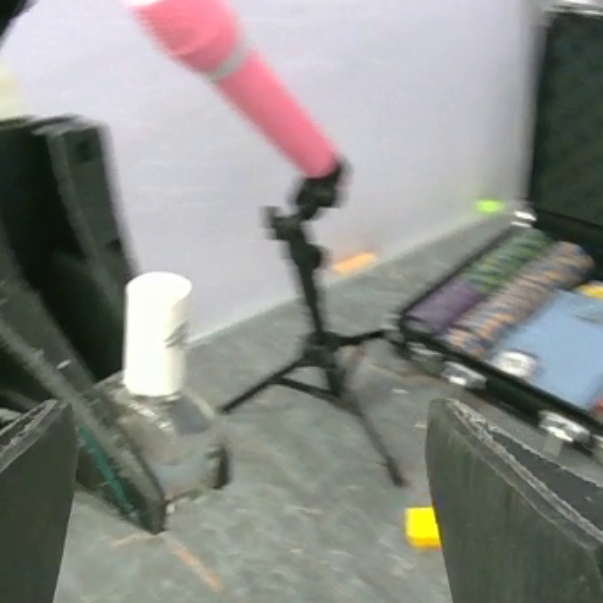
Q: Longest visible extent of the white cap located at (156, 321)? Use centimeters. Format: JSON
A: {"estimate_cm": 3.3}
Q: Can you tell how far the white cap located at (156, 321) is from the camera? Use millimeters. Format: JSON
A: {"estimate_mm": 196}
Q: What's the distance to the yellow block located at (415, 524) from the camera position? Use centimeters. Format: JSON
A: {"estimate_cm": 55.9}
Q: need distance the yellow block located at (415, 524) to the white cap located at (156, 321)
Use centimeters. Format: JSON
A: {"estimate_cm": 41.6}
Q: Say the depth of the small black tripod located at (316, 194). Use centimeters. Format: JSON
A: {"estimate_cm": 56.7}
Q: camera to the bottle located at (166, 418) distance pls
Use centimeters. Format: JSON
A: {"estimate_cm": 21.1}
